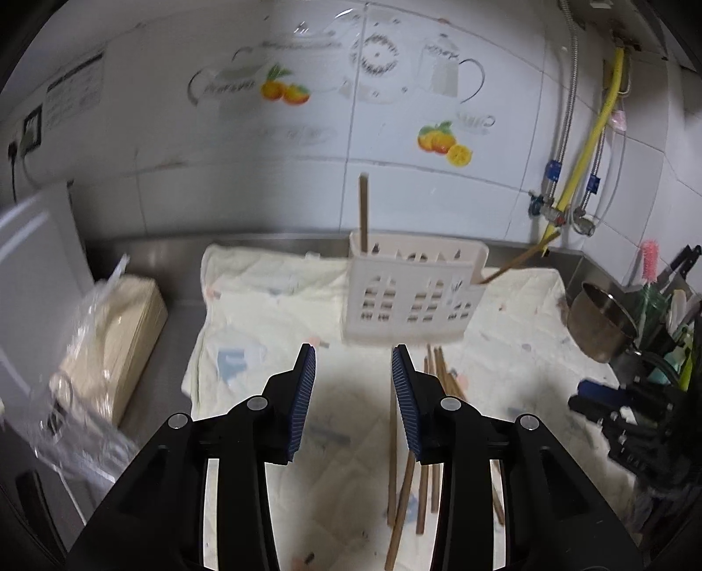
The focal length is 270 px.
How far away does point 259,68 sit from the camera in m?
0.252

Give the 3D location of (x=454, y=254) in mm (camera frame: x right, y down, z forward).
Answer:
(143, -42, 367)

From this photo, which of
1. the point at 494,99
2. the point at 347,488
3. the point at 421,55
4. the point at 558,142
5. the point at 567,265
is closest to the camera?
the point at 347,488

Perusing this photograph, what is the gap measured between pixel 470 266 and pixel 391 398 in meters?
0.185

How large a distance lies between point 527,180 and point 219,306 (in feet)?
1.895

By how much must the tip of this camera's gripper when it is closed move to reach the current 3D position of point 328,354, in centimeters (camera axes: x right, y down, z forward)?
(-3.3, 5.9, 21.9)

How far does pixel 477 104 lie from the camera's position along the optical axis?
320 mm

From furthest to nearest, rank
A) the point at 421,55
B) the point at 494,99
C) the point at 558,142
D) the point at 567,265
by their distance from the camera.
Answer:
the point at 567,265
the point at 558,142
the point at 494,99
the point at 421,55

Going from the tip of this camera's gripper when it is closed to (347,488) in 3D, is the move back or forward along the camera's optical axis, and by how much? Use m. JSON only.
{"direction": "forward", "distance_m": 0.076}

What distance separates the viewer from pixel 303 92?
0.936ft

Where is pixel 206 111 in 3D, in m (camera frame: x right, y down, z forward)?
(-0.199, -0.233, 0.270)

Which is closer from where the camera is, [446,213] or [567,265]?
[446,213]

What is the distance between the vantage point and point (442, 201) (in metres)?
0.413

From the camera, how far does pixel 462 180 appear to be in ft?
1.297

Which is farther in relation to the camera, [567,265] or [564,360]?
[567,265]

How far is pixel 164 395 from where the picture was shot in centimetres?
25.8

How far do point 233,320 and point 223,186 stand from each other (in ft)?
0.637

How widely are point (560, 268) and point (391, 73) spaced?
1.888 ft

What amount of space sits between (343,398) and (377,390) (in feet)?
0.141

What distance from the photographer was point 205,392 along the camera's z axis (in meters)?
0.259

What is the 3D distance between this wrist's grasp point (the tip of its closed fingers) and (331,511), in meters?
0.185

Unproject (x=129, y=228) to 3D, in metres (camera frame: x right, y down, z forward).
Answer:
(-0.380, -0.094, 0.332)

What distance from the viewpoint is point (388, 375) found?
1.089 ft

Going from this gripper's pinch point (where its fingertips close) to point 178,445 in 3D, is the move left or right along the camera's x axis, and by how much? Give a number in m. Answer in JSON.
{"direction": "left", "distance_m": 0.048}

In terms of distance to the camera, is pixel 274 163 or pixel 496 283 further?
pixel 496 283

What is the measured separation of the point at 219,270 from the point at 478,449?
38.4cm

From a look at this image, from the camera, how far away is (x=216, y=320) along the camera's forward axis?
13.87 inches
